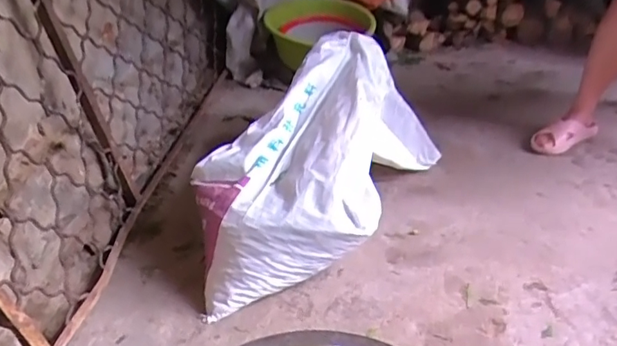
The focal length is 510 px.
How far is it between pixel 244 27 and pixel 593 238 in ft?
4.699

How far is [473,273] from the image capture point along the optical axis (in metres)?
1.066

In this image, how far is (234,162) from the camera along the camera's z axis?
1135mm

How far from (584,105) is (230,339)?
4.069ft

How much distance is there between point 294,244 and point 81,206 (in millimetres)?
543

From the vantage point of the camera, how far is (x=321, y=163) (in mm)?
1041

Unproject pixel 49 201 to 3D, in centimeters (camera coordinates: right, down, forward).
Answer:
(-54.0, 6.0, 107.1)

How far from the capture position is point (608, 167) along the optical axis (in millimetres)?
1408

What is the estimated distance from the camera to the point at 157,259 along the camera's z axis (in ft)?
3.940

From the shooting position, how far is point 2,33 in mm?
1043

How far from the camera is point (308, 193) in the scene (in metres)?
1.026

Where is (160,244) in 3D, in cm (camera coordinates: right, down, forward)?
(-36.4, 17.4, 126.1)

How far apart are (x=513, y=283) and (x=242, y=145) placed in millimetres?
644

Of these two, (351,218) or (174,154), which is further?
(174,154)

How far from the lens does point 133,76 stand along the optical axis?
1455 mm

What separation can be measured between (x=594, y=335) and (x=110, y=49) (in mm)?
1232

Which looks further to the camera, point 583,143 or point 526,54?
point 526,54

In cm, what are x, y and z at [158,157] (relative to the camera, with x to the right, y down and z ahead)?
(-43.8, -4.4, 150.3)

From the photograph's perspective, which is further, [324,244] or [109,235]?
[109,235]

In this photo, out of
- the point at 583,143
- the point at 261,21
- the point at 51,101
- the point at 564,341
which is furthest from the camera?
the point at 261,21

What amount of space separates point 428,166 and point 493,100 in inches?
25.67

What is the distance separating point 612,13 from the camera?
131.4 cm

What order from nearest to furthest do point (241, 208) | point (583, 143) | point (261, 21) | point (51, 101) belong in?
point (241, 208) < point (51, 101) < point (583, 143) < point (261, 21)
